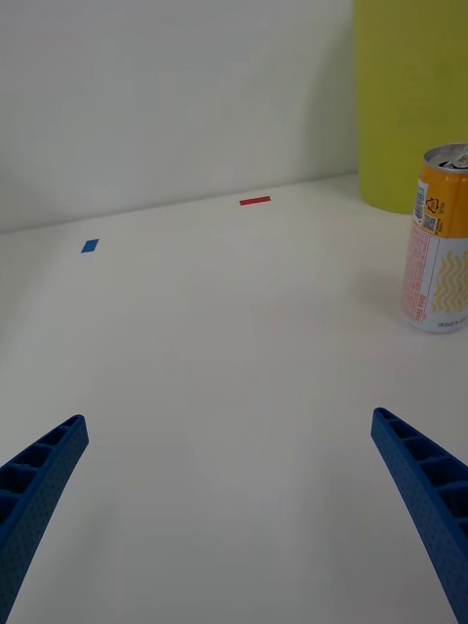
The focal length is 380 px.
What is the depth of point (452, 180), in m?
0.233
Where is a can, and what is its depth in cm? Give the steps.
Pixel: (436, 276)
Opposite edges: (434, 148), (434, 331)
Span in pixels = 331 − 148 = 183 px
Physical span ≈ 13.6 cm
Depth = focal length × physical span / span in pixels = 380 × 13.6 / 183 = 28.2 cm
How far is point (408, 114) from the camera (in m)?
0.401
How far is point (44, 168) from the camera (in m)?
0.567
